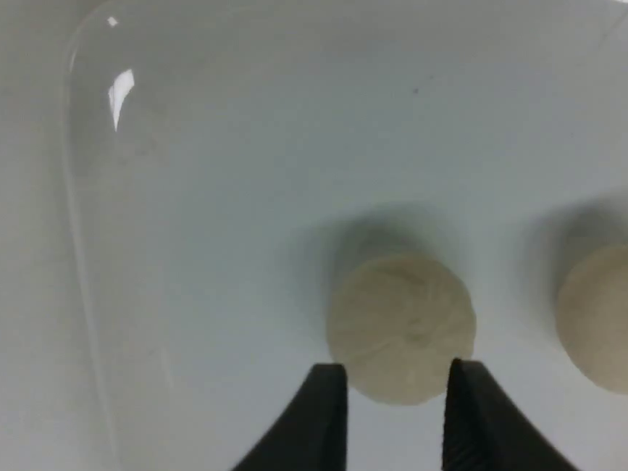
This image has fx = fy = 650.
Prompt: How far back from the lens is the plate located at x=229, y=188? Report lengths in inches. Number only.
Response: 9.7

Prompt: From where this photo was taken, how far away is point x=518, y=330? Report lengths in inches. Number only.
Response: 9.8

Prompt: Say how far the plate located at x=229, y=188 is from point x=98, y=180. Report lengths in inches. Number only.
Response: 1.9

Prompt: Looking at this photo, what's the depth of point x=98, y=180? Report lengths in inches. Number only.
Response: 9.9

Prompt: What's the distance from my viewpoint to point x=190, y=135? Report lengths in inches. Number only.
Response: 9.7

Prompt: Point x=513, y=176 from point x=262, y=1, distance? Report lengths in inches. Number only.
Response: 4.4

